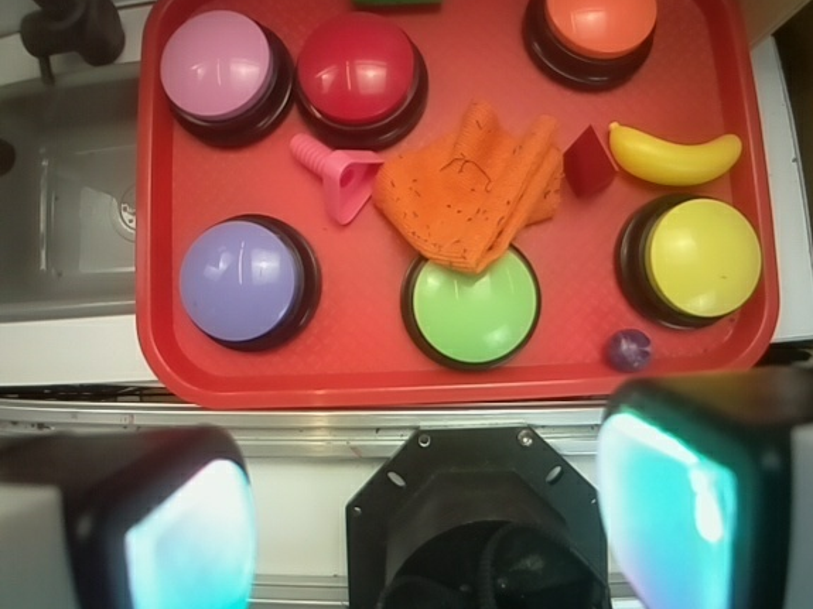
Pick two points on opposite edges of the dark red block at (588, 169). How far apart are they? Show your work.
True size ≈ 3.4 cm
Opposite edges: (572, 142), (601, 191)
Size in the image = sqrt((601 - 572)^2 + (191 - 142)^2) = 57 px
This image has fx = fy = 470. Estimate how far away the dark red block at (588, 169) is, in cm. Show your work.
Depth = focal length * true size / size in the image = 470 * 3.4 / 57 = 28.0 cm
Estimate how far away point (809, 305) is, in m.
0.311
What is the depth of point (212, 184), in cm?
30.1
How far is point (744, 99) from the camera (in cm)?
30.1
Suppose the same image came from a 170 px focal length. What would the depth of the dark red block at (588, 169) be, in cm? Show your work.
Depth = focal length * true size / size in the image = 170 * 3.4 / 57 = 10.1 cm
